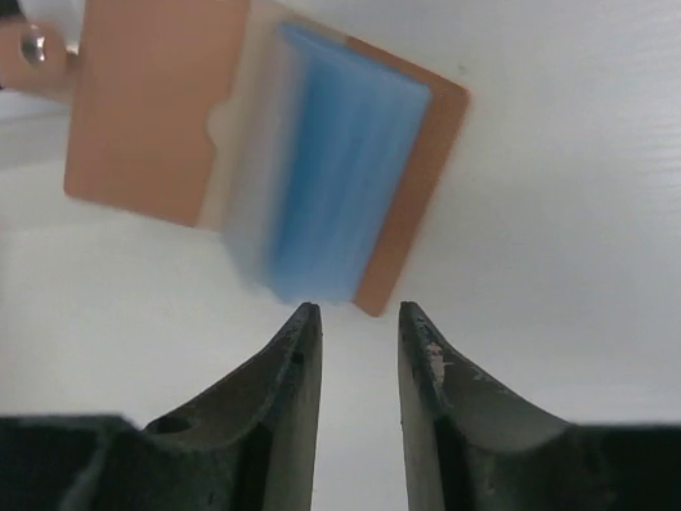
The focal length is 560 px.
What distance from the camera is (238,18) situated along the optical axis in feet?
0.725

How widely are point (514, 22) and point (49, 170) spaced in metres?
0.253

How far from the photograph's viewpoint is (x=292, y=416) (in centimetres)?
9.3

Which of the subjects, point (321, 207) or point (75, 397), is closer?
point (321, 207)

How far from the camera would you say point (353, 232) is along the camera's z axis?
220mm

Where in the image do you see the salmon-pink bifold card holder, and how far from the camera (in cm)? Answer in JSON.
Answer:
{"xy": [250, 176], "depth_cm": 25.8}

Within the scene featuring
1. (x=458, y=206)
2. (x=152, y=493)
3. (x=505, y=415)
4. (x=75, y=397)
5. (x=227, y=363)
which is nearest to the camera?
(x=152, y=493)

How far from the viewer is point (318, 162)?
207 mm

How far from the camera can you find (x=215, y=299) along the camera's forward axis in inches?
11.48

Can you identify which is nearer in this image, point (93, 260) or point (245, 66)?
point (245, 66)

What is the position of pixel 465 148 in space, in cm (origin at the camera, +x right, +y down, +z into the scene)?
(4.9, -4.2, 21.4)

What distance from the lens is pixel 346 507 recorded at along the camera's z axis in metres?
0.302

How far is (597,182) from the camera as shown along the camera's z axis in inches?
7.78

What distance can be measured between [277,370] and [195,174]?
169mm

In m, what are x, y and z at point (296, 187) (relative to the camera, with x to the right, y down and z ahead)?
(-0.016, -0.026, 0.214)

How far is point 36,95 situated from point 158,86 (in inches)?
1.84

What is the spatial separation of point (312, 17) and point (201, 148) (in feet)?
0.240

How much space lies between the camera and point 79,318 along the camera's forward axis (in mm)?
341
